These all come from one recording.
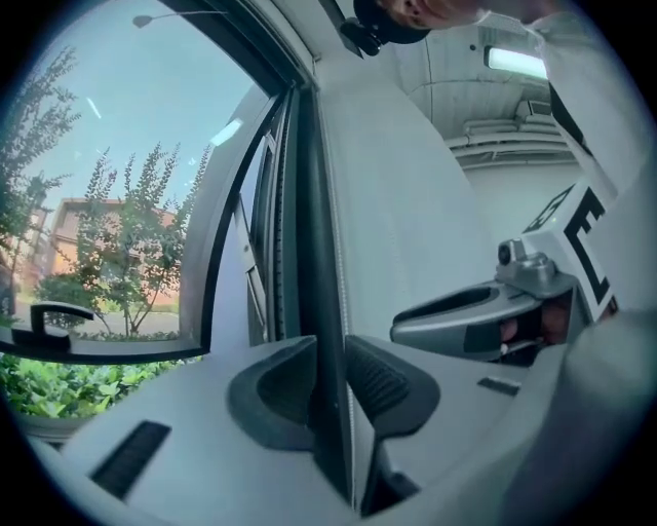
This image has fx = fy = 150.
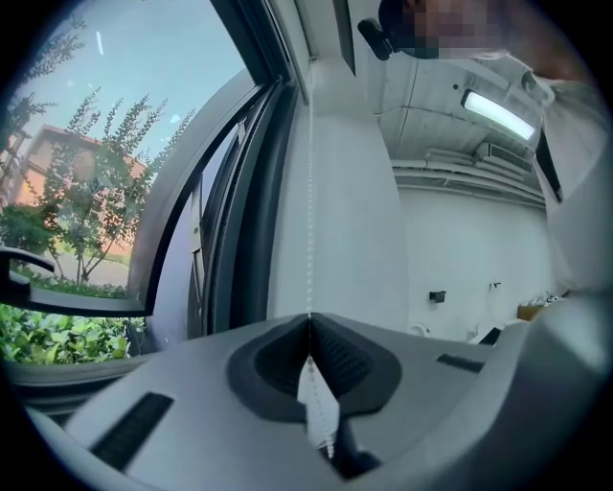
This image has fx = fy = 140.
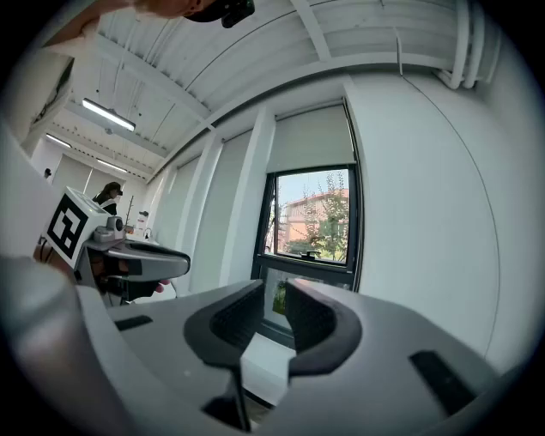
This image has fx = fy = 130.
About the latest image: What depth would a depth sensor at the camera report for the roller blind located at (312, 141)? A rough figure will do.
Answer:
The distance between the lens and the roller blind located at (312, 141) is 961 mm.
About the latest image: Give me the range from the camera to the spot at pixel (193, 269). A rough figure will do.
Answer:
The spot at pixel (193, 269) sits 1390 mm from the camera.
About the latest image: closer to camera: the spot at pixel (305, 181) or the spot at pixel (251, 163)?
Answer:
In the comparison between the spot at pixel (305, 181) and the spot at pixel (251, 163), the closer to the camera is the spot at pixel (251, 163).
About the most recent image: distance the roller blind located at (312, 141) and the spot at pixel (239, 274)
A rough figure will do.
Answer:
The actual distance between the roller blind located at (312, 141) and the spot at pixel (239, 274) is close to 1194 mm.
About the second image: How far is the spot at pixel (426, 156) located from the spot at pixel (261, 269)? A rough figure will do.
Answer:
The distance of the spot at pixel (426, 156) from the spot at pixel (261, 269) is about 2183 mm.
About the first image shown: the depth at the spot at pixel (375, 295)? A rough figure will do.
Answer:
Seen from the camera, the spot at pixel (375, 295) lies at a depth of 209 mm.
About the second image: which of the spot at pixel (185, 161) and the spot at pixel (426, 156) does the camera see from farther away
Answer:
Comparing the spot at pixel (185, 161) with the spot at pixel (426, 156), the object at greater depth is the spot at pixel (426, 156).
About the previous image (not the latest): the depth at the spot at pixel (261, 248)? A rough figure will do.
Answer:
By my estimate, the spot at pixel (261, 248) is 227 mm from the camera.
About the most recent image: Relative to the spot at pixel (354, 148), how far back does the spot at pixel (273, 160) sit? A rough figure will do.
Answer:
The spot at pixel (273, 160) is farther from the camera than the spot at pixel (354, 148) by 332 mm.
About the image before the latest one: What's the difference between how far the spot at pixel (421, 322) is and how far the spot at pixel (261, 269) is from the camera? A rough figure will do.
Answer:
The range offset of the spot at pixel (421, 322) beyond the spot at pixel (261, 269) is 1102 mm.
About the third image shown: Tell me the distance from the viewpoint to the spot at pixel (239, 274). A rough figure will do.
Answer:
The spot at pixel (239, 274) has a depth from the camera of 879 mm.
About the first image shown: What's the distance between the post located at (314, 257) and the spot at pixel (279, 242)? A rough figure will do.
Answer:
The distance separating the post located at (314, 257) and the spot at pixel (279, 242) is roughly 53 mm.
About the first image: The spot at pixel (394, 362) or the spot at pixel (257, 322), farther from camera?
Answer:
Comparing how far the spot at pixel (394, 362) and the spot at pixel (257, 322) are from the camera, the farther is the spot at pixel (257, 322).
